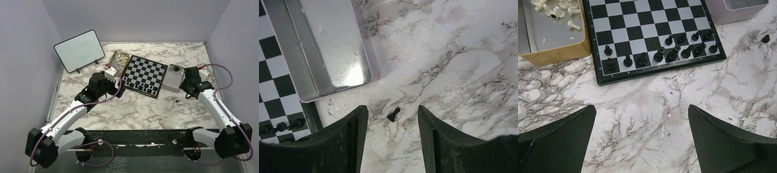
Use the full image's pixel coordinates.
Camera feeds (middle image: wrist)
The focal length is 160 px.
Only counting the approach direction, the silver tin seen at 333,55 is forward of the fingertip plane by 12.7 centimeters.
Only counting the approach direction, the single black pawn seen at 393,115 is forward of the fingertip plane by 5.8 centimeters.
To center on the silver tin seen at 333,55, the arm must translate left.
